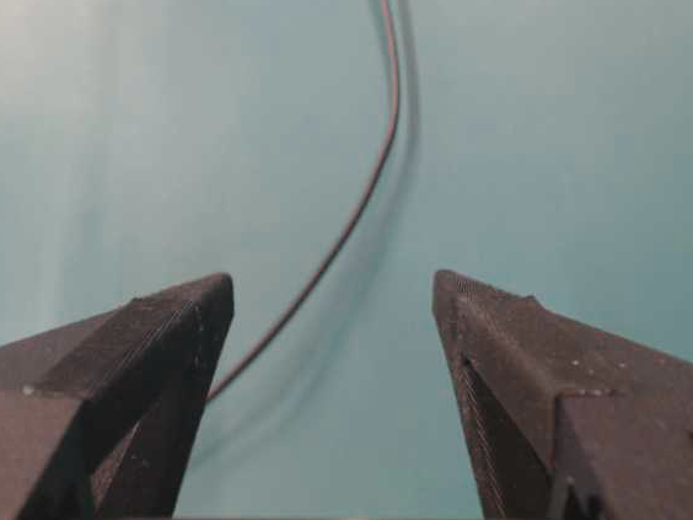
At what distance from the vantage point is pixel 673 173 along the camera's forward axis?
26.7 centimetres

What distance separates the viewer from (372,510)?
242mm

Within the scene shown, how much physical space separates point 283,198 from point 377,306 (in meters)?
0.053

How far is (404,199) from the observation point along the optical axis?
0.278 metres

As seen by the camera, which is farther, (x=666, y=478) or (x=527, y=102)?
(x=527, y=102)

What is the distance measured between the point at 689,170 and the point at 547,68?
6.6cm

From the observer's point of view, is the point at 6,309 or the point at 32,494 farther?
the point at 6,309

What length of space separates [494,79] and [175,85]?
0.130 m

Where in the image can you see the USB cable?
[369,188]

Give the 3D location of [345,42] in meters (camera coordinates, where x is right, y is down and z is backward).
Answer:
(0.000, -0.088, -0.327)

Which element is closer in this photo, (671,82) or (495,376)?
(495,376)

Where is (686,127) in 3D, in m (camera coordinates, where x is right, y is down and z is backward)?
(0.116, -0.045, -0.275)

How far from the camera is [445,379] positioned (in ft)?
0.819

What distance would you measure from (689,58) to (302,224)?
0.497ft

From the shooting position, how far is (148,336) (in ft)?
0.358

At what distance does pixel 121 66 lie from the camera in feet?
1.124

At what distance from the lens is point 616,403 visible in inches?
3.35

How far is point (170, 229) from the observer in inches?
11.47
